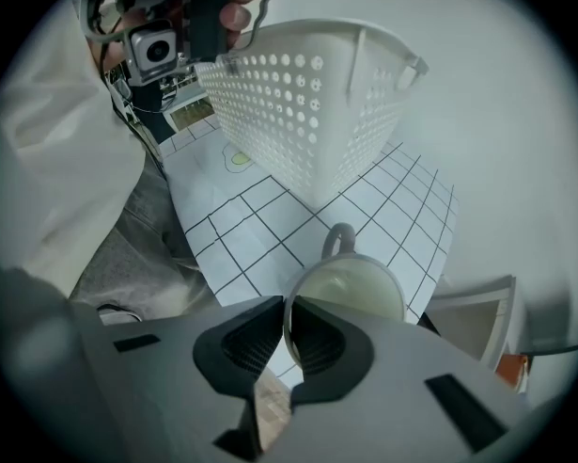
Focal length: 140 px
Q1. Say the depth of the table at column 261, row 224.
A1. approximately 217 millimeters

Q2. Could you estimate how far the basket at column 308, row 110 is from the camera?
A2. approximately 96 millimeters

Q3. If I'm looking through this camera, how far away is the surface at column 366, row 179?
A3. approximately 251 millimeters

